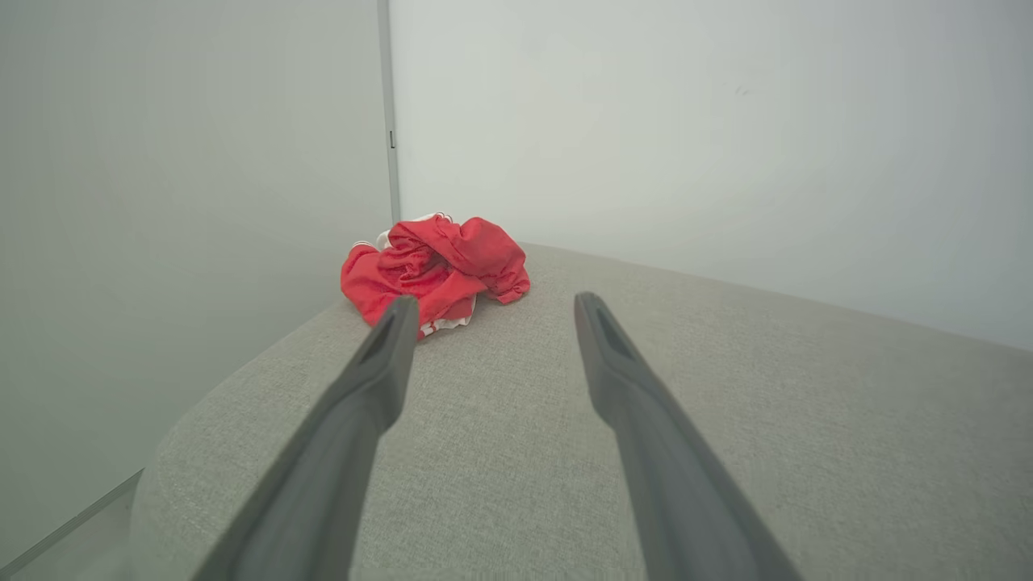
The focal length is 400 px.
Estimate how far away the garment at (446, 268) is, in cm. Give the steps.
Actual size ~ 17.8 cm
Edges: (348, 300), (519, 246)
Apparent size = sqrt((519 - 348)**2 + (300 - 246)**2) = 179 px
Depth = focal length * actual size / apparent size = 400 * 17.8 / 179 = 39.8 cm
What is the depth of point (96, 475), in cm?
45.2
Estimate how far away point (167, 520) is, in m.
0.243
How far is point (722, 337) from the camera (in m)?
0.379
